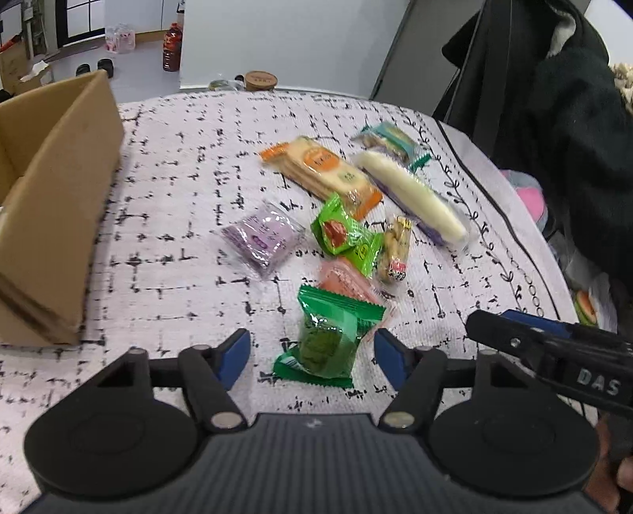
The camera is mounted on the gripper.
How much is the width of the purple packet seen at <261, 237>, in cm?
roughly 4.3cm
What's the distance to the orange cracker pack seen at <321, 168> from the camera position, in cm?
Roughly 23.2cm.
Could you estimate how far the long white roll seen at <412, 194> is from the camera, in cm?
23.9cm.
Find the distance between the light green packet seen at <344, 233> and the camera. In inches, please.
8.0in from the camera.
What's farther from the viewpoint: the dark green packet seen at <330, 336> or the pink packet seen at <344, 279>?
It would be the pink packet.
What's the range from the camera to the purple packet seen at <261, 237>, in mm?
191mm from the camera.
